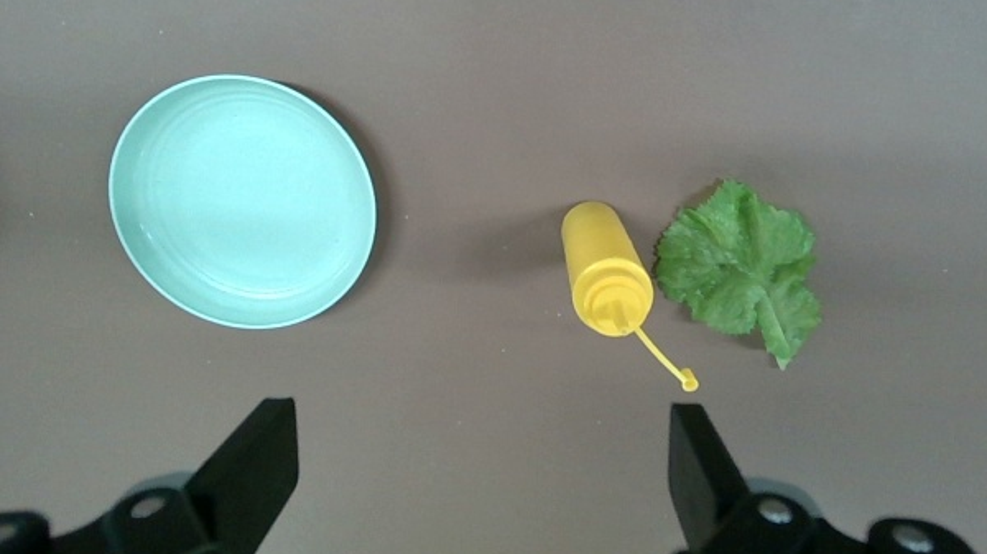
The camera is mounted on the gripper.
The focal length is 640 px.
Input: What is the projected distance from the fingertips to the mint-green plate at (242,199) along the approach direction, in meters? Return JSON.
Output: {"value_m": 0.332}
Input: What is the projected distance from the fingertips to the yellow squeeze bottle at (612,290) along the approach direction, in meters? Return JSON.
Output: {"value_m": 0.196}
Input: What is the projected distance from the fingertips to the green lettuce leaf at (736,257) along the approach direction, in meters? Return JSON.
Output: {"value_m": 0.337}
